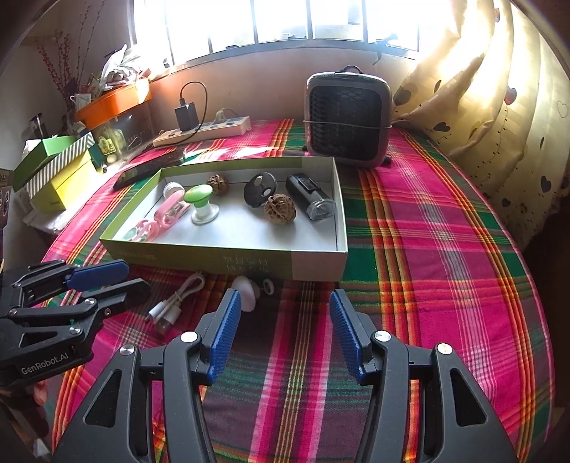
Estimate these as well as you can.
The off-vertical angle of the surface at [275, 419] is 90°.
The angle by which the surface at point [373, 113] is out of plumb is 7°.
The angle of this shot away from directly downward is 46°.
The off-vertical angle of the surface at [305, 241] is 89°.
